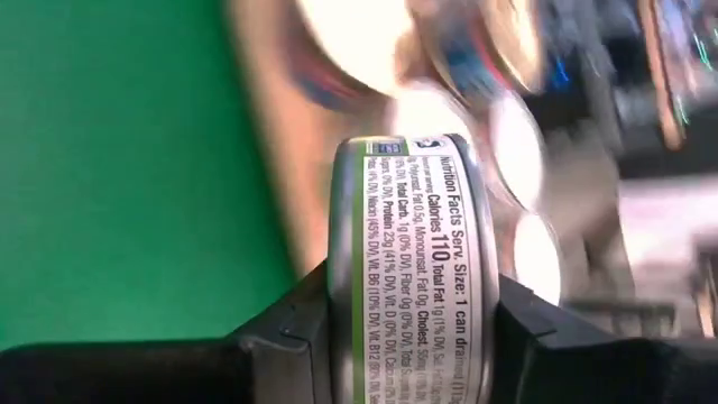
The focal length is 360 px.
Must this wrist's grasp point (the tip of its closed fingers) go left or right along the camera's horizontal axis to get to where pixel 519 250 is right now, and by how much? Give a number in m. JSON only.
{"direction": "right", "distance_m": 0.100}

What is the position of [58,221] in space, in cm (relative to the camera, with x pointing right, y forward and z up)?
(-14.2, 16.7, -0.9)

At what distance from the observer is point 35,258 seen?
0.524ft

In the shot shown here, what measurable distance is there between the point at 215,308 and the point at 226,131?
4.23 inches

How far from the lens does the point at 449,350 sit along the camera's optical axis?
0.232ft

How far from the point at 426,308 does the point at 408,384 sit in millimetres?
16

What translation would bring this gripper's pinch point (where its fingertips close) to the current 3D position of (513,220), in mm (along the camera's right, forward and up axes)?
(99, 158, 5)

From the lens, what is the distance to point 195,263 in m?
0.21

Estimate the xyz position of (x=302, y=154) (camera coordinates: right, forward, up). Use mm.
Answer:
(-36, 213, 28)

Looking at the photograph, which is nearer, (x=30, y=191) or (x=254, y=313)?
(x=30, y=191)

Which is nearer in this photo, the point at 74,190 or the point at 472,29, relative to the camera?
the point at 74,190

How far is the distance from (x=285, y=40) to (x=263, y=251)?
130 mm

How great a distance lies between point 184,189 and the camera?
0.21 m

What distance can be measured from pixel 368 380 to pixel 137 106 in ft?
0.64

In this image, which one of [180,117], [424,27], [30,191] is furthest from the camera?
[424,27]

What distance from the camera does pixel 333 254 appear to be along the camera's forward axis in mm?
76

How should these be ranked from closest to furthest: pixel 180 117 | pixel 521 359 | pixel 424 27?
1. pixel 521 359
2. pixel 180 117
3. pixel 424 27

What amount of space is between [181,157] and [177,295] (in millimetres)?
78

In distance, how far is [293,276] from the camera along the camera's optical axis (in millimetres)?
249

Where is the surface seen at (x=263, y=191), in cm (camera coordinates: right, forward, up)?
(-6.7, 24.1, 0.7)

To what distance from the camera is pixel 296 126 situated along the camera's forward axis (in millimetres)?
213

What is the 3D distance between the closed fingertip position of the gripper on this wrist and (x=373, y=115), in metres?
0.12

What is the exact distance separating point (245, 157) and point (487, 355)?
0.20 metres

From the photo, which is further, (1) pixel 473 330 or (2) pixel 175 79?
(2) pixel 175 79

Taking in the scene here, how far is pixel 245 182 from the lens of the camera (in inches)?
9.18

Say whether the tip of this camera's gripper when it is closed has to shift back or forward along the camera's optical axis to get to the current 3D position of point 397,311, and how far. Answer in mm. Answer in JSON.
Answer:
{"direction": "back", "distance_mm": 38}

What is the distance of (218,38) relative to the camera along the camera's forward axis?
0.764ft
